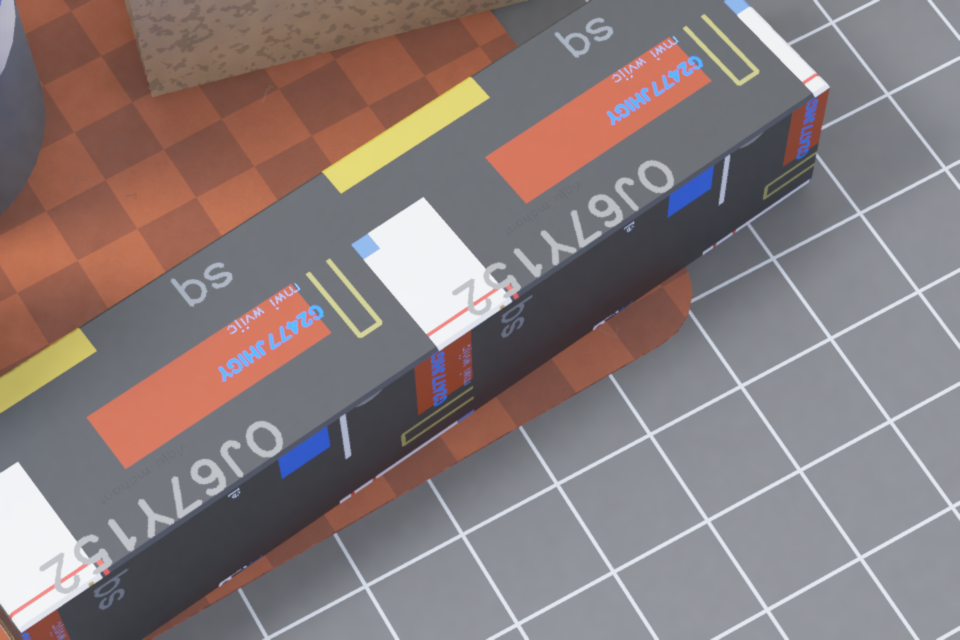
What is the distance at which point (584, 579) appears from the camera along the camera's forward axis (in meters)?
0.53

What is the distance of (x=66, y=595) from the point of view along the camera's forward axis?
0.48m

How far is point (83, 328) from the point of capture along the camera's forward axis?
508 mm

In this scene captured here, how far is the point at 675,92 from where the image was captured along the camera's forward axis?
533 mm

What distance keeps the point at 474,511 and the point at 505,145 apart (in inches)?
3.06

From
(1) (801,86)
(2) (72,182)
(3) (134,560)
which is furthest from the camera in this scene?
(2) (72,182)

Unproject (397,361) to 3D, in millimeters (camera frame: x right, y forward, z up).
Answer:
(-17, 504, -8)

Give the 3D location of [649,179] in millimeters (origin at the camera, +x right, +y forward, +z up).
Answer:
(35, 523, 29)

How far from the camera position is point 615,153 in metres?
0.53

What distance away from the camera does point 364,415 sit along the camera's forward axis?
1.659ft

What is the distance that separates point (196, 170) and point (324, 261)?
0.229 ft

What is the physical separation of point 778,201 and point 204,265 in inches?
5.29

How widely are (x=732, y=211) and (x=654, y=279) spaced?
0.02m

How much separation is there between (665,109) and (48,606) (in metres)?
0.17

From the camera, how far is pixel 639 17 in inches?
21.32

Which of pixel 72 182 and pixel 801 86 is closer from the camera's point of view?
pixel 801 86

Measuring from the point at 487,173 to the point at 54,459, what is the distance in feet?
0.35

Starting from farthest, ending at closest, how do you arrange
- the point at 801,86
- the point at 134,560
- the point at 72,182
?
the point at 72,182 → the point at 801,86 → the point at 134,560

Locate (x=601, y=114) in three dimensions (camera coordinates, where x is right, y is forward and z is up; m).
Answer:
(0.026, 0.530, 0.043)

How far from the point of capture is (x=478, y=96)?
533 mm

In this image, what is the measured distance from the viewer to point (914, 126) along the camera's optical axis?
1.890ft

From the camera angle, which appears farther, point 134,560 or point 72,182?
point 72,182

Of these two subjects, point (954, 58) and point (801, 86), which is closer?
point (801, 86)
